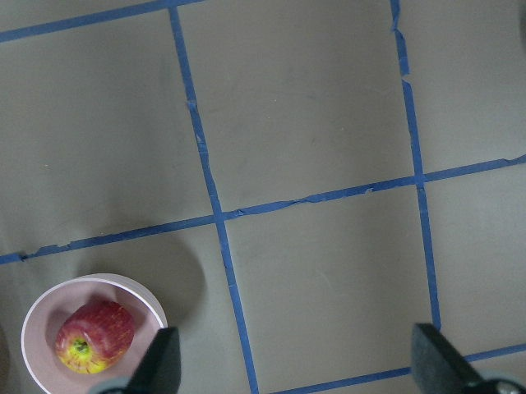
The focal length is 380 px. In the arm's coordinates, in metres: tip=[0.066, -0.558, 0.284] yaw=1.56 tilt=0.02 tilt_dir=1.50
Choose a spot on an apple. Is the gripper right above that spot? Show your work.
Apple: at (95, 336)
Going straight down, the gripper lands at: (271, 224)
Offset right in the image ≈ -0.181 m
Offset up in the image ≈ -0.101 m
Image right, in the arm's axes = (cos(yaw), sin(yaw)) = (cos(1.56), sin(1.56)) = (0.011, 1.000)
Image up, in the arm's axes = (-sin(yaw), cos(yaw)) = (-1.000, 0.011)
Move = offset right * image right + offset up * image up = -0.181 * (0.011, 1.000) + (-0.101) * (-1.000, 0.011) = (0.099, -0.182) m
Target = tip + move = (0.066, -0.558) + (0.099, -0.182) = (0.165, -0.740) m
Length of the move = sqrt(0.099^2 + (-0.182)^2) = 0.207 m
Lined up (within 0.02 m)? 0.207 >= 0.02, so no
